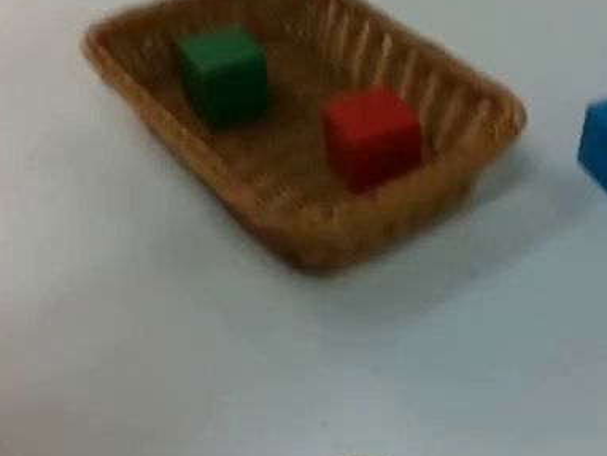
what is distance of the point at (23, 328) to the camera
57.9 cm
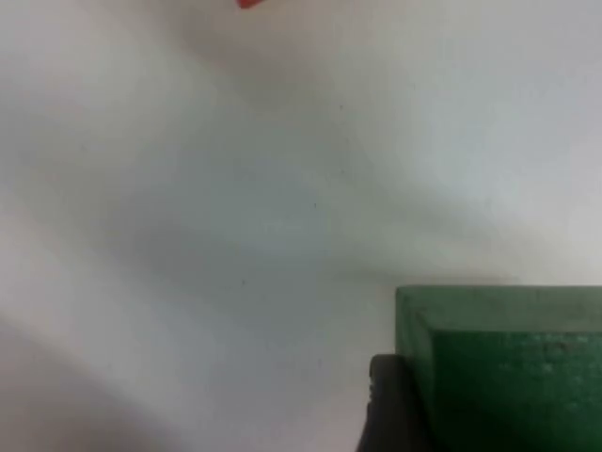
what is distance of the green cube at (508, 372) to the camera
9.1 cm
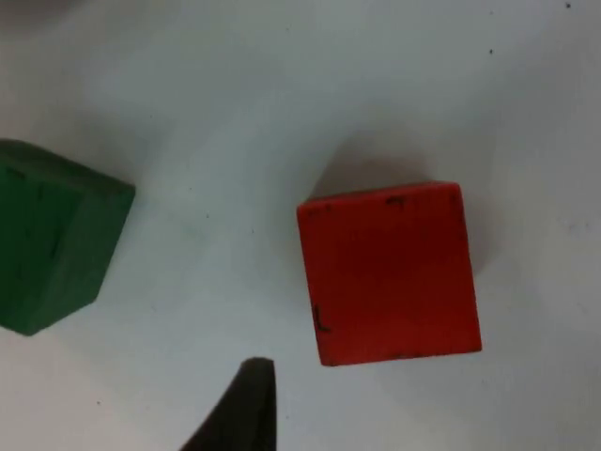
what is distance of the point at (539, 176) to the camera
21.1 cm
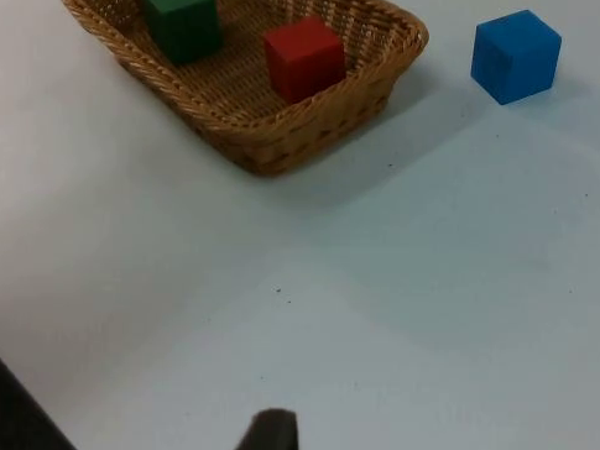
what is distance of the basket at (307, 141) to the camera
56.9 cm
